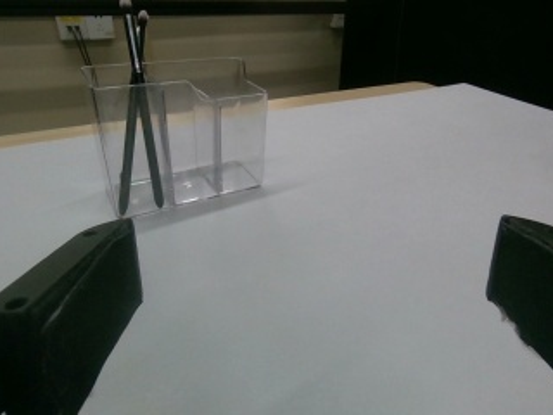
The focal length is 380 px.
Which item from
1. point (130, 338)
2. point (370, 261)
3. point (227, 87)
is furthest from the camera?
point (227, 87)

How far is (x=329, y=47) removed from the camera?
191.3 centimetres

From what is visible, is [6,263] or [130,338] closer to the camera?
[130,338]

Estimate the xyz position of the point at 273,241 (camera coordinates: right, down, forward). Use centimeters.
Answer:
(-0.2, 2.5, 27.8)

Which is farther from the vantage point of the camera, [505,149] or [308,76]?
[308,76]

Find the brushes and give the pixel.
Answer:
(137, 113)

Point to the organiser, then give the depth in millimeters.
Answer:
(178, 134), 273 millimeters

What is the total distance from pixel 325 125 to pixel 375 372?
0.35 meters

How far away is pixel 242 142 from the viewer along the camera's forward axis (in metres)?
0.31

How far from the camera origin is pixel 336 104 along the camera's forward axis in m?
0.56

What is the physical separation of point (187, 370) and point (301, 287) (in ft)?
0.28

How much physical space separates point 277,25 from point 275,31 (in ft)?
0.10

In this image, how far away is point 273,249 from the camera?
27.0 cm

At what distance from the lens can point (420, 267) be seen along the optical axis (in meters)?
0.26

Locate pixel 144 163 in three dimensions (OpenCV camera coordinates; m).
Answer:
(-0.096, -0.032, 0.272)

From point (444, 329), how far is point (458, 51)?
1.31 m

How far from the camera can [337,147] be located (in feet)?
1.40

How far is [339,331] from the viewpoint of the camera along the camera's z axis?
213 millimetres

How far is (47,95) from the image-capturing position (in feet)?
4.30
